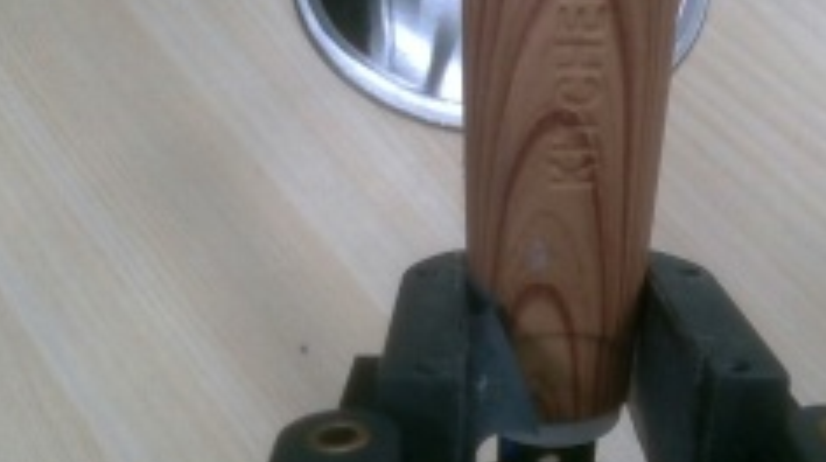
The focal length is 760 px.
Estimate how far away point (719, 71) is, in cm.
25.7
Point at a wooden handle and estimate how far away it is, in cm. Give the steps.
Location: (579, 106)
Endpoints: (467, 133), (663, 133)
Apparent size = 663 − 467 = 196 px
Real size ≈ 2.2 cm
Distance from the camera = focal length × real size / apparent size = 760 × 2.2 / 196 = 8.5 cm
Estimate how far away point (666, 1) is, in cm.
7.9
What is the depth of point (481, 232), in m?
0.09
